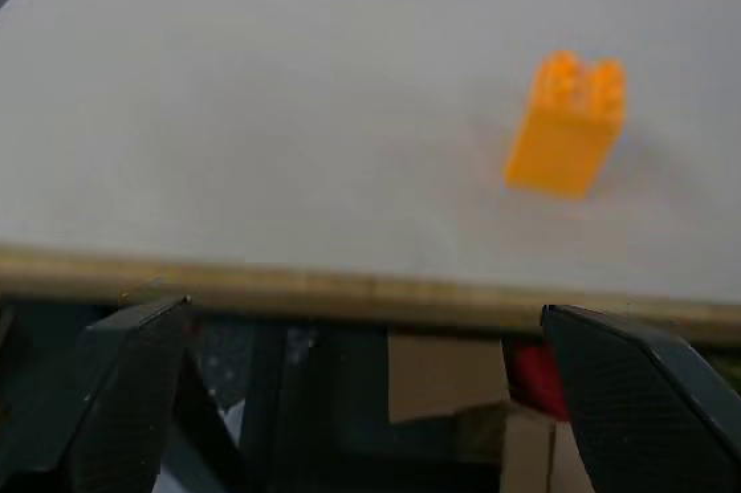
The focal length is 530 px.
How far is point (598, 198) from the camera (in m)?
0.197
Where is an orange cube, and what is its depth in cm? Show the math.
Location: (566, 126)
Edge pixels: (548, 192), (589, 68)
Apparent size = sqrt((589 - 548)^2 + (192 - 68)^2) = 131 px
True size: about 4.7 cm
Distance from the camera = focal length * true size / apparent size = 530 * 4.7 / 131 = 19.0 cm
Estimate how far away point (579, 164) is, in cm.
19.1
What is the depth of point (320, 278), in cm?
18.6
